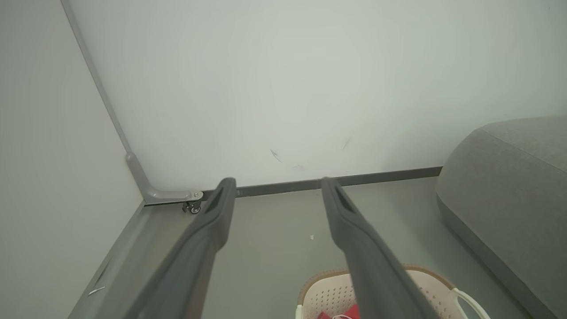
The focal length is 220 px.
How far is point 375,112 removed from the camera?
2.355 ft

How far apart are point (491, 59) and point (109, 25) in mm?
1119

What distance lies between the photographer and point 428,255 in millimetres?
578

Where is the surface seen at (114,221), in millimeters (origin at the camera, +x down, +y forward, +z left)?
(192, 597, 474)

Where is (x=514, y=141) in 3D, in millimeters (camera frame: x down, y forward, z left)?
(-26, 428, -494)

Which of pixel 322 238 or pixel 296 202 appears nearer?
pixel 322 238

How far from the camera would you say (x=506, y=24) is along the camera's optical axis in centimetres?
58.9

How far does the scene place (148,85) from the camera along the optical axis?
61.3 centimetres

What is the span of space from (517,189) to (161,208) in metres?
1.02

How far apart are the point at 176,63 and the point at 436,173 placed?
102.5 centimetres

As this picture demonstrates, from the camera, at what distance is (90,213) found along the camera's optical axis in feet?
1.70

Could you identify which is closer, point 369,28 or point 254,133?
point 369,28

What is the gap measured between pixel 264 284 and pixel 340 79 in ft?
2.01

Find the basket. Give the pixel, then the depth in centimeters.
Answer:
[425,283], 39.2 centimeters

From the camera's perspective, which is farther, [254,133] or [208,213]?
[254,133]

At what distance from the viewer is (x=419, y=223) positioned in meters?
0.68

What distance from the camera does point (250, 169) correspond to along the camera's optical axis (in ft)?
2.60

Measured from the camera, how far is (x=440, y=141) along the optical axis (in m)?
0.80
